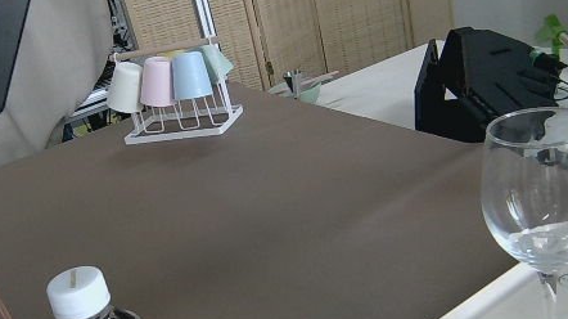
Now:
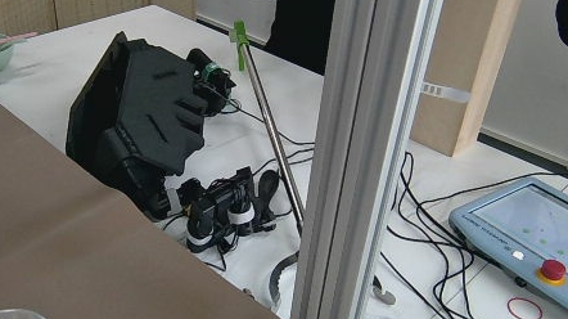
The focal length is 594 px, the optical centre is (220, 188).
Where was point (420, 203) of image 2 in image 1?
out of view
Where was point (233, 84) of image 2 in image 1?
[563, 66]
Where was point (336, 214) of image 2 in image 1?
out of view
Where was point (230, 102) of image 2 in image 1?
[558, 90]
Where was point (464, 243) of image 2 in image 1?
out of view
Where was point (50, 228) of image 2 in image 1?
[431, 177]
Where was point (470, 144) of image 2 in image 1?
out of view
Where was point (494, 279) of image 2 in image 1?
out of view
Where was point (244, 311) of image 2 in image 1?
out of view
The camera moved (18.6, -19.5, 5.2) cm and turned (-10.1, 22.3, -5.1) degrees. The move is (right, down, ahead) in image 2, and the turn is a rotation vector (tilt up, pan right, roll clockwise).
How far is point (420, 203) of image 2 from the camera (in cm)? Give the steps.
Match in image 1: out of view, so can't triangulate
Depth by eye: about 98.7 cm
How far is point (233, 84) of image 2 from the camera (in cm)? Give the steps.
Match in image 1: (563, 66)
Lens distortion: small
With the camera's turn undone = (563, 66) rotated by (10.1, -22.3, 5.1) degrees = (321, -6)
Shift in y = -6 - 84 = -90 px
Pixels from centre = -6 - 188 = -194 px
Depth = (focal length * move down - pixels from centre * move ahead) / shift = (594 * (-19.5) - (-194) * 5.2) / (-90) = (-11583 - (-1008.8)) / (-90) = -10574.2 / (-90) = 117.5 cm
